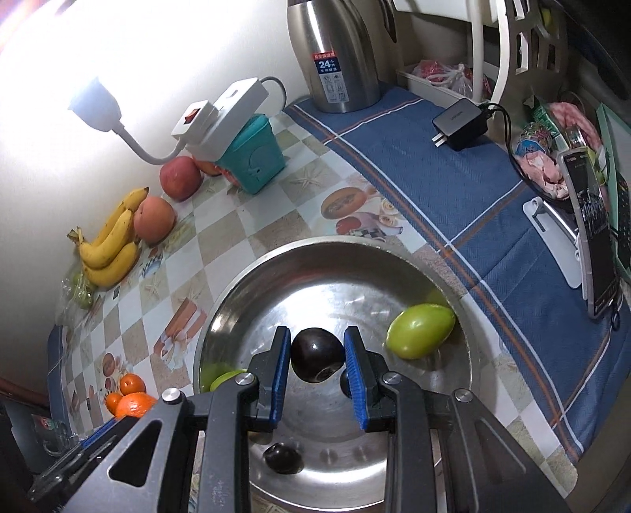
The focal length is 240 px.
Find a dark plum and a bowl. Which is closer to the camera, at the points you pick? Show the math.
Dark plum: at (316, 354), depth: about 11.2 cm
Bowl: at (276, 252), depth: about 21.5 cm
Comparison: 11.2 < 21.5
Answer: dark plum
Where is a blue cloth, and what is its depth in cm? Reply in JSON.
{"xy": [453, 205], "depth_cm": 21.9}
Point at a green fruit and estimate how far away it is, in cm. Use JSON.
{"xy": [420, 330], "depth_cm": 14.8}
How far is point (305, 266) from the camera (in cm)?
21.9
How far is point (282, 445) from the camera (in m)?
0.16
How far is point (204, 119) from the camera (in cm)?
19.2
